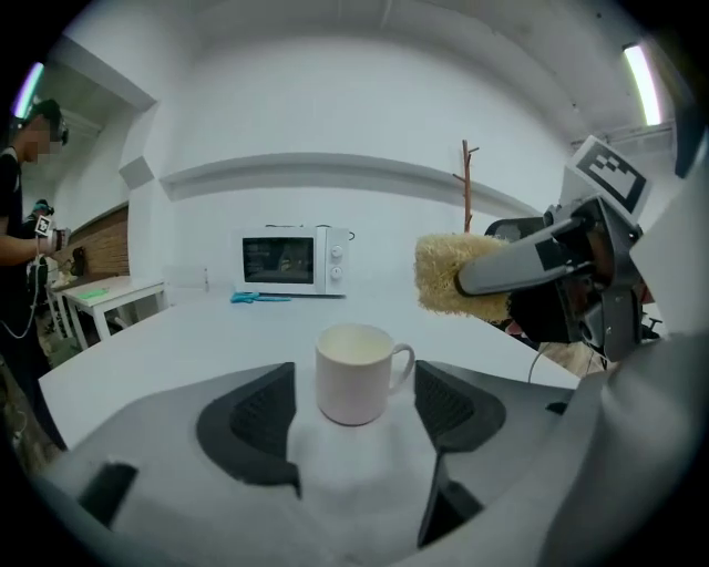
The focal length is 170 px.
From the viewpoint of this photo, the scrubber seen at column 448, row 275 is 4.7 inches away.
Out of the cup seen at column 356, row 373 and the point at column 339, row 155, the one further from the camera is the point at column 339, row 155.
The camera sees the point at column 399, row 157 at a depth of 32.2 inches.
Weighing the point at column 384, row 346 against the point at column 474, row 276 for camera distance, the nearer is the point at column 474, row 276.
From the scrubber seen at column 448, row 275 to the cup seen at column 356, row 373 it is 4.5 inches.
